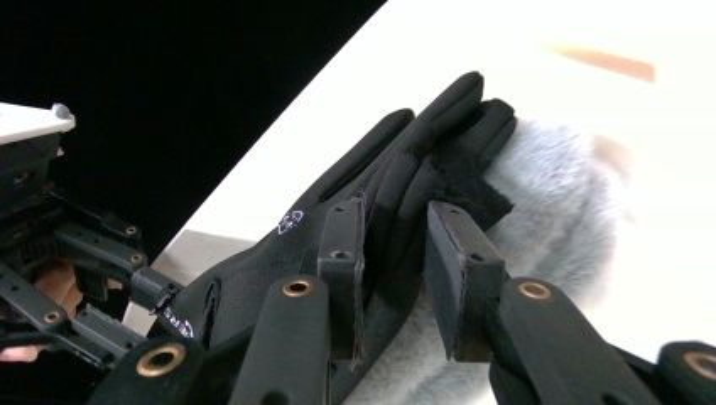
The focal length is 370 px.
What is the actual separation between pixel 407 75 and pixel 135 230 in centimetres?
19.0

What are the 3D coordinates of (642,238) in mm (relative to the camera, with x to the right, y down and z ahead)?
(123, 16, 157)

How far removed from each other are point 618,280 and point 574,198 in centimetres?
4.0

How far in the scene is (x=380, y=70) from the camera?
8.67 inches

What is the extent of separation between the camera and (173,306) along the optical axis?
0.187 meters

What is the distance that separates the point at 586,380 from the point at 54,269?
26.3 cm

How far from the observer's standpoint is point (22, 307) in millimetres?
167

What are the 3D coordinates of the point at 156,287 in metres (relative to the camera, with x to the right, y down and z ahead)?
(-0.107, 0.045, 0.193)

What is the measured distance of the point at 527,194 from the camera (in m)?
0.160

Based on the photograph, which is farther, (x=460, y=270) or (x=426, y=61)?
(x=426, y=61)

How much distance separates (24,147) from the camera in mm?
183

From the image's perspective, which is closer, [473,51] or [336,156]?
[473,51]

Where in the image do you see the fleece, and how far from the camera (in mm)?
(558, 194), 157 mm

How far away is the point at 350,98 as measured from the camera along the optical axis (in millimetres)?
224

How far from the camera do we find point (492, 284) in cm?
7.4

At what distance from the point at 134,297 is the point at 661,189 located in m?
0.265

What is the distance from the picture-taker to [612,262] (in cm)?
15.9

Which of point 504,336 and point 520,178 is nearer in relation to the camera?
point 504,336
